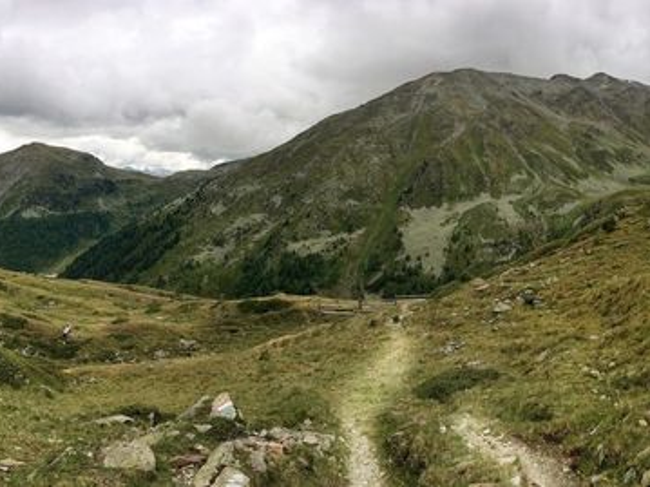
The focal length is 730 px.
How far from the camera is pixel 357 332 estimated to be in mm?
63462

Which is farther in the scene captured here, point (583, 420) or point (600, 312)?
point (600, 312)

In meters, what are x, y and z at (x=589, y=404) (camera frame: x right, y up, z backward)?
(9.57, -5.93, -28.62)

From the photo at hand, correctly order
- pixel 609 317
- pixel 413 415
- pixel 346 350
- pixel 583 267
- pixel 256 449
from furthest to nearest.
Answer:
pixel 583 267 → pixel 346 350 → pixel 609 317 → pixel 413 415 → pixel 256 449

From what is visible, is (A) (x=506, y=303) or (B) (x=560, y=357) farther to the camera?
(A) (x=506, y=303)

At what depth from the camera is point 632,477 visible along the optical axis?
835 inches

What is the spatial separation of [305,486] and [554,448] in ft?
28.0

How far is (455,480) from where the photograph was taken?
81.2ft

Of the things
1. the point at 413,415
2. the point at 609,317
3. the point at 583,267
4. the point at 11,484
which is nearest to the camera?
the point at 11,484

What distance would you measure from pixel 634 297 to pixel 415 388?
13384 mm

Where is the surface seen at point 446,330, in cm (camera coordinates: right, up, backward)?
(887, -650, -5661)

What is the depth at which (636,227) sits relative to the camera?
8130 cm

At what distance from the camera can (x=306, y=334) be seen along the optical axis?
6595 cm

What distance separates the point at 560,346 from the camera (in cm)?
4018

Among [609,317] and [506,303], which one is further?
[506,303]

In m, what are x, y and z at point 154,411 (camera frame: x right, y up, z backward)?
(-9.10, -9.02, -38.24)

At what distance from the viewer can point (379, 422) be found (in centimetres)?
3475

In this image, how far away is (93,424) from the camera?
32.3 meters

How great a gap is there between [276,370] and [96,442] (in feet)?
80.2

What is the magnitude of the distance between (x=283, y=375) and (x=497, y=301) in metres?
20.3

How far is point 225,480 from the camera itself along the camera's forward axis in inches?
917

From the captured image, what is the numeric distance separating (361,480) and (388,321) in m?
39.6

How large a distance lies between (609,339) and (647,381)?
863 centimetres
